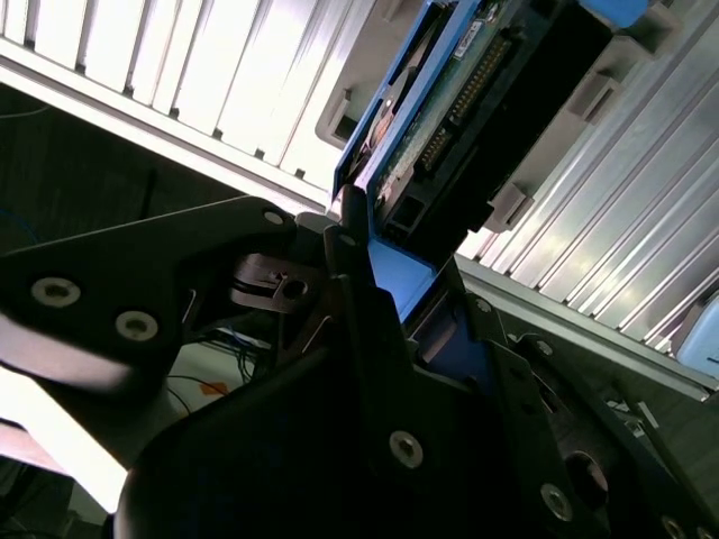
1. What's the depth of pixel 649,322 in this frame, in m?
About 0.503 m
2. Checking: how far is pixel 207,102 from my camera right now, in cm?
About 38.2 cm
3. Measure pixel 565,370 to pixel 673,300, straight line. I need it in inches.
About 18.7 in
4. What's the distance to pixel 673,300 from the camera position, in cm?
About 48.7 cm
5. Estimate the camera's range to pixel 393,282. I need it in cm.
About 13.8 cm
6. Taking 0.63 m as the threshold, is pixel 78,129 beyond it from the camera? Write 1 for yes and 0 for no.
1
